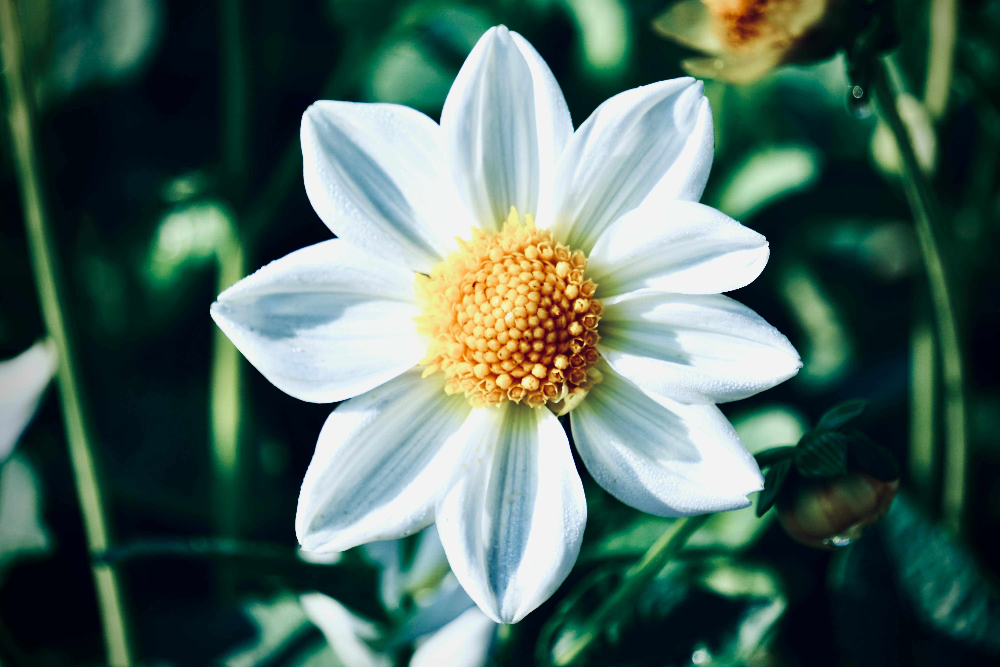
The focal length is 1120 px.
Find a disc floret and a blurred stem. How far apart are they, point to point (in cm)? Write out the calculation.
Disc floret: pixel (512, 317), depth ≈ 15.3 cm
Blurred stem: pixel (940, 303), depth ≈ 17.1 cm
Gap in the image plane ≈ 6.5 cm
Depth gap = 17.1 − 15.3 = 1.8 cm
Distance = √(gap in the image plane² + depth gap²) = √(6.5² + 1.8²) = 6.7 cm
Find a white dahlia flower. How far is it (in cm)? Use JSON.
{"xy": [512, 322], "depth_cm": 15.3}
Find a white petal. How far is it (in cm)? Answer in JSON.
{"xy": [512, 511], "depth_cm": 15.0}
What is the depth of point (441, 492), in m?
0.148
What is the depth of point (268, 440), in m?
0.227
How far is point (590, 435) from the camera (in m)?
0.152
